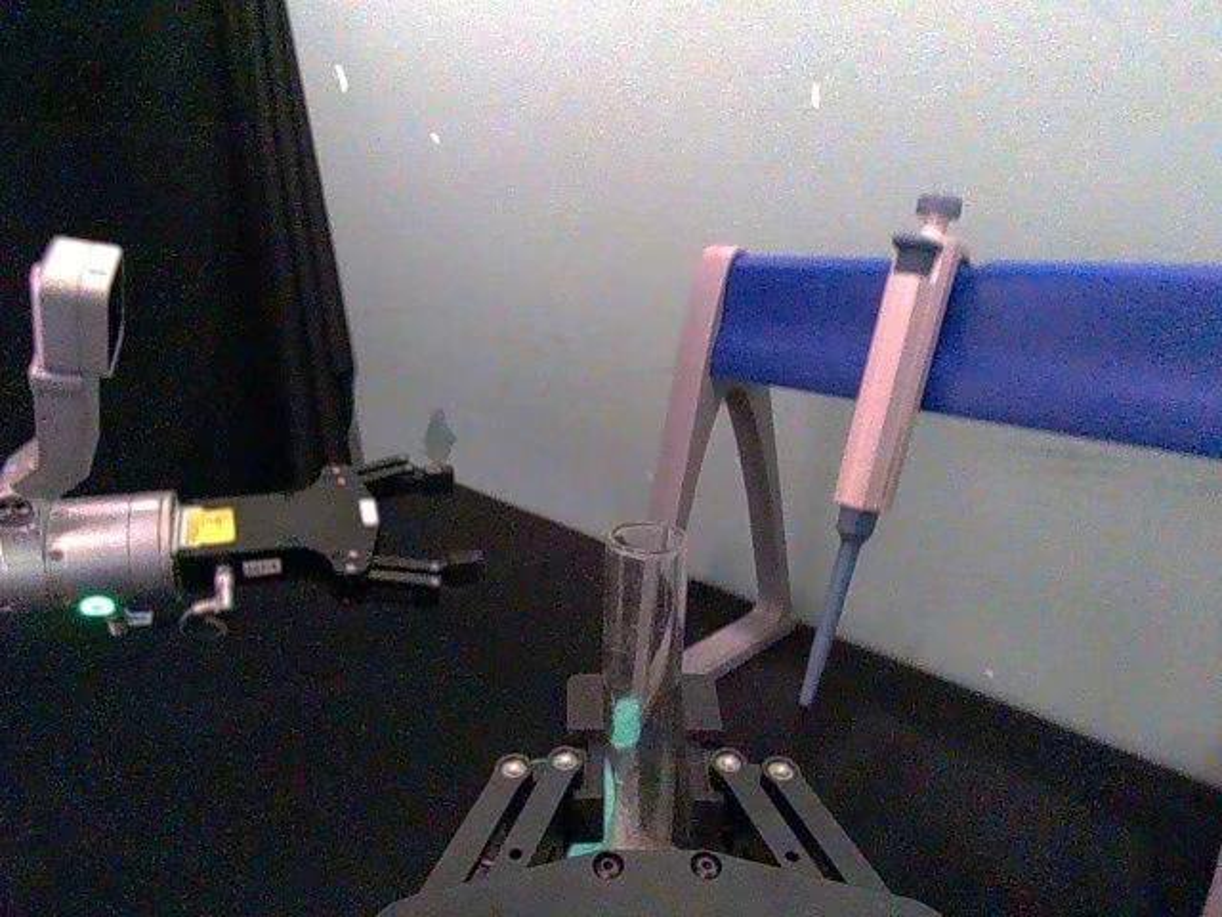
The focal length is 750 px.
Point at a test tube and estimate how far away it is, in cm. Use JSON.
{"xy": [646, 562], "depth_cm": 13.8}
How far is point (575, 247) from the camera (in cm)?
66.0
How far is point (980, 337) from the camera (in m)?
0.319
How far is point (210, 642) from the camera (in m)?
0.541
